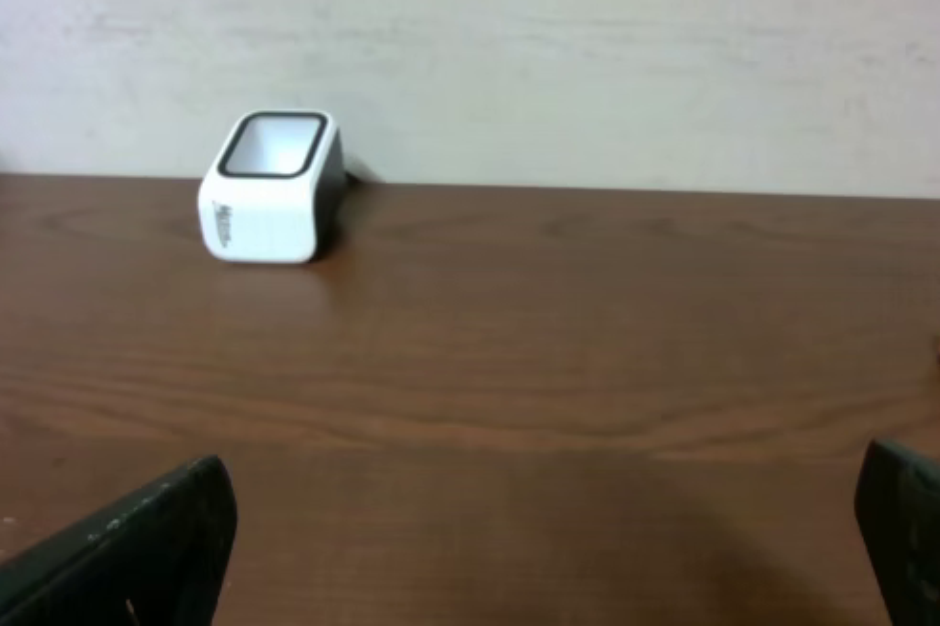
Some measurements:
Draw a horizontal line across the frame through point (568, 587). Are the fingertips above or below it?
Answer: In the frame, the fingertips are above point (568, 587).
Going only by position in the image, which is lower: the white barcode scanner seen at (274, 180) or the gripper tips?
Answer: In the image, the gripper tips appear lower than the white barcode scanner seen at (274, 180).
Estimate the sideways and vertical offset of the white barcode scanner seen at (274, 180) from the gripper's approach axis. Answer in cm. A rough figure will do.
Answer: Go 19 centimeters left and 5 centimeters down.
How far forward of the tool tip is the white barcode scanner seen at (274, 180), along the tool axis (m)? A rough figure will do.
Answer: 0.37 meters in the pointing direction.
